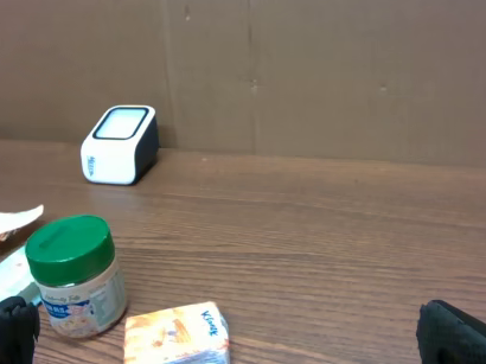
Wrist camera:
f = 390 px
Between the white barcode scanner and the teal packet at (7,281), the one that lies farther from the camera is the white barcode scanner.
A ruler laid along the green-lidded jar would read about 0.101 m.
In the real scene, the green-lidded jar at (74,263) and the white barcode scanner at (121,144) are separated by 0.296 m, point to point.
The estimated width of the white barcode scanner is 0.114 m.
